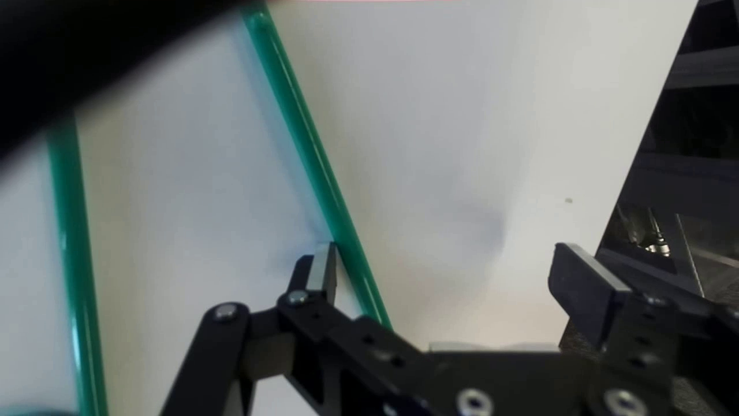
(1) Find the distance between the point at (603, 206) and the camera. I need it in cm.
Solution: Looks like 17.8 centimeters.
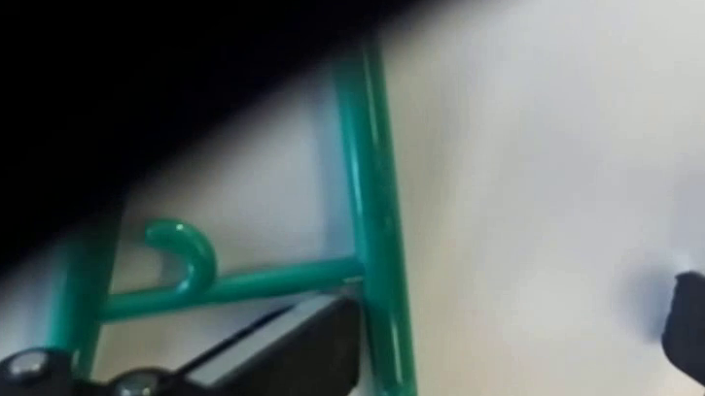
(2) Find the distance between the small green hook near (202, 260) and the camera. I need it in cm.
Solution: Looks like 12.5 centimeters.
